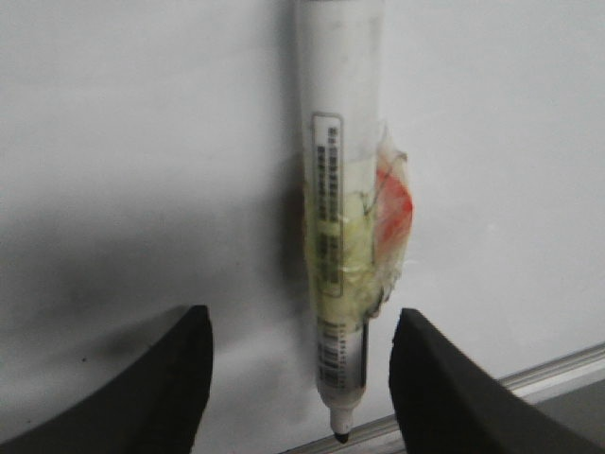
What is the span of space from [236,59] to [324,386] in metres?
0.085

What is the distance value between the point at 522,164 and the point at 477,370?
0.211 ft

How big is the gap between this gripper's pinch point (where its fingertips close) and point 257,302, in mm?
23

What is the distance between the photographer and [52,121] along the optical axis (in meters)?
0.094

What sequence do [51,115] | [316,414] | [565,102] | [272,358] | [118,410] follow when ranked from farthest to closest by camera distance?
[316,414] > [272,358] > [565,102] > [51,115] > [118,410]

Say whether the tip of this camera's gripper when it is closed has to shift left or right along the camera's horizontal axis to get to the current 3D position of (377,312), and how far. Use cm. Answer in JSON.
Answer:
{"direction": "right", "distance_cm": 1.9}

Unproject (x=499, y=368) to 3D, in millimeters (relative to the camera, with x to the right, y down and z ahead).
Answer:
(77, 62, 183)

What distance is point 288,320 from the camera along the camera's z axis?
14.1 cm

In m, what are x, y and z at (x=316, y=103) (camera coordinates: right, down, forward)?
(0.002, -0.019, 0.084)

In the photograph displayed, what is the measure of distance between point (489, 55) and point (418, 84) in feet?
0.056

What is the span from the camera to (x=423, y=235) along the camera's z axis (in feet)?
0.438

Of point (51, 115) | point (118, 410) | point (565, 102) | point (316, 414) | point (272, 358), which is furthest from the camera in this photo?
point (316, 414)

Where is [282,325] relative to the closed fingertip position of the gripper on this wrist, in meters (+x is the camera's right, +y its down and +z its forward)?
(-0.006, 0.003, 0.025)

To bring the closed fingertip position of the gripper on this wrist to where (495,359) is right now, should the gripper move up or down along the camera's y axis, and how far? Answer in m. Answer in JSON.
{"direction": "down", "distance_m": 0.025}

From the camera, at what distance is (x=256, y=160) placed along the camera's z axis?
10.9 centimetres

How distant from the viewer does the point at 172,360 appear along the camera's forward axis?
0.278ft

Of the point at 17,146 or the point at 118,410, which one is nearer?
the point at 118,410

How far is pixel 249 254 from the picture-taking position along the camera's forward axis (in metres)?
0.124

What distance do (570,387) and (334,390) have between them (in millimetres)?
126

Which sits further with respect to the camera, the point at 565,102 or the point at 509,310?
the point at 509,310

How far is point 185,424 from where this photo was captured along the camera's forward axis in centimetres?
9.4

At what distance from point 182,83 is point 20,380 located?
98mm

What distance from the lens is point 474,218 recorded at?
13.4 cm

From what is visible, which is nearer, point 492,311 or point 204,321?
point 204,321

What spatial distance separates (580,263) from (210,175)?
127mm

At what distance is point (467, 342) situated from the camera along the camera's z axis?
16.8cm

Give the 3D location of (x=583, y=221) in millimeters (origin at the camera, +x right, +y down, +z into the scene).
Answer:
(87, 4, 146)
